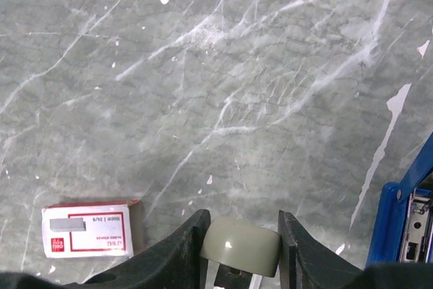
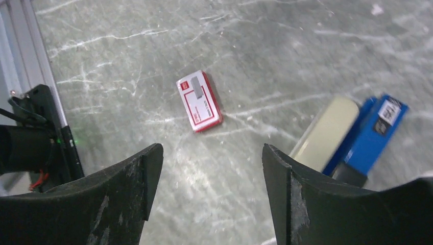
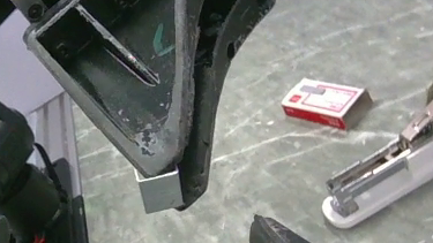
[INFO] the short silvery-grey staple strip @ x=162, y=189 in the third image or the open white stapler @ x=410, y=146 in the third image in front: The short silvery-grey staple strip.
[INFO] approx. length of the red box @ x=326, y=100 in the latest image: 7 cm.
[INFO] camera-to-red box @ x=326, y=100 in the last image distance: 44 cm.
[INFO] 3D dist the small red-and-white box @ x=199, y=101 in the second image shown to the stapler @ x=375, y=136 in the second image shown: 19 cm.
